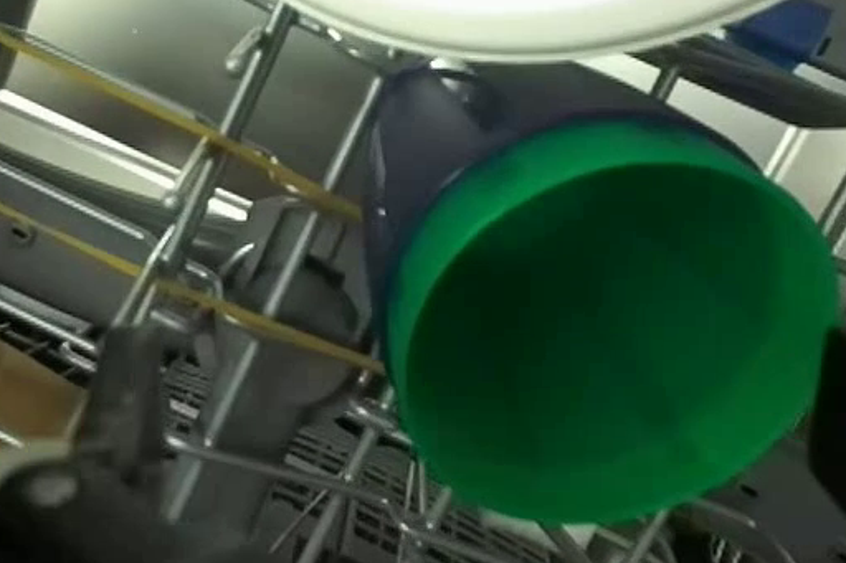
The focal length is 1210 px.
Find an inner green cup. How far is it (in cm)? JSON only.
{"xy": [610, 302], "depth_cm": 23.8}
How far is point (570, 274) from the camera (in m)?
0.24
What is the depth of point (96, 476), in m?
0.12
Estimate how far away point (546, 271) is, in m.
0.24
